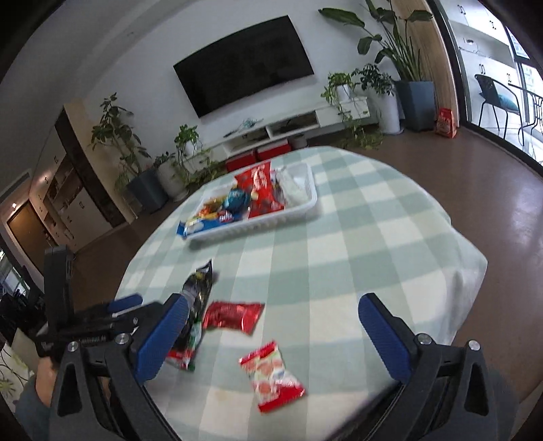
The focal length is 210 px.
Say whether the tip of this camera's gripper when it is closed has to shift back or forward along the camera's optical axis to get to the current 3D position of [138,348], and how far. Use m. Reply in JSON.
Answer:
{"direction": "back", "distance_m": 0.070}

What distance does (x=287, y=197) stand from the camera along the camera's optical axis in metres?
0.356

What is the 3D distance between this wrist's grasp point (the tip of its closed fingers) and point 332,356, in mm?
115

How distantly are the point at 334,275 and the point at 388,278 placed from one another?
0.225 ft

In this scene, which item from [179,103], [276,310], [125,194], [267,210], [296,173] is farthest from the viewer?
[125,194]

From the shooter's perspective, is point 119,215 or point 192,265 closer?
point 192,265

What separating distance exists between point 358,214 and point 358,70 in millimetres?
2092

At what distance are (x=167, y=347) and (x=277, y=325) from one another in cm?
16.6

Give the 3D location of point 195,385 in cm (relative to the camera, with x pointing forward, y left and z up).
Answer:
(19.3, 9.4, -18.3)

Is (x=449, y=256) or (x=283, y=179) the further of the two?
(x=283, y=179)

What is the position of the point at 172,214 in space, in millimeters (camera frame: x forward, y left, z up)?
(614, 322, 66)

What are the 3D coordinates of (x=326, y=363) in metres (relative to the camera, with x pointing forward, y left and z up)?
(0.175, -0.053, -0.128)

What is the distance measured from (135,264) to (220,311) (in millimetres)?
380

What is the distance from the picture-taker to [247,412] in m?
0.156

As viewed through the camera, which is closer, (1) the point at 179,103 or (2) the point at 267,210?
(2) the point at 267,210

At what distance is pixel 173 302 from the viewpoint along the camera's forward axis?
92mm

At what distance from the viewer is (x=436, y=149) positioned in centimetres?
124.8

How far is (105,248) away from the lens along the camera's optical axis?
2408 millimetres

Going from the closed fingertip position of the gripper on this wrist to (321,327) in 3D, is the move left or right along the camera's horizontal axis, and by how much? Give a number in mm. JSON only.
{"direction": "right", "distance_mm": 51}

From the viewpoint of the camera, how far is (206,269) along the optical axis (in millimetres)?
313

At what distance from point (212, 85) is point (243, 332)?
2.350 m

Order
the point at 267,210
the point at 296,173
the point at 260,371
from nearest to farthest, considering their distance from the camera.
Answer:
the point at 260,371 < the point at 267,210 < the point at 296,173

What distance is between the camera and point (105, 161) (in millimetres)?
2219

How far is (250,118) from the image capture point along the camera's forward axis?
6.667 ft

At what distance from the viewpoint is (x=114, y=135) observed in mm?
1849

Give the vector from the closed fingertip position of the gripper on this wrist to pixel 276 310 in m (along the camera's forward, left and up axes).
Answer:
(0.112, -0.003, -0.054)

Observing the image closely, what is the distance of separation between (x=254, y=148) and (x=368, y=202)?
1.986 m
